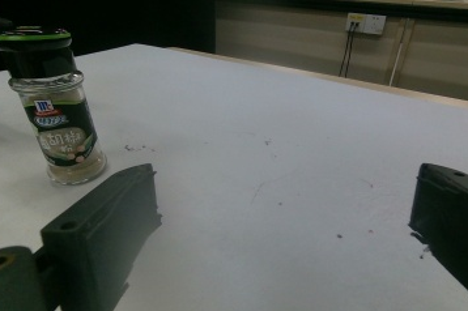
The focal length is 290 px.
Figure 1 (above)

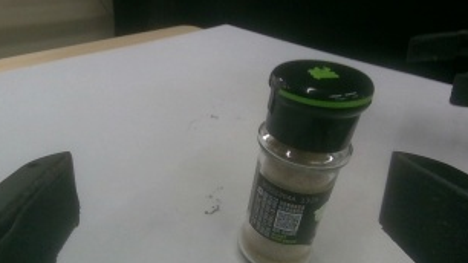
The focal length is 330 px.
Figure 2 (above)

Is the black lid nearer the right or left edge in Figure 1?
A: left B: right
A
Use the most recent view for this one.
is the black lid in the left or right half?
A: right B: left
A
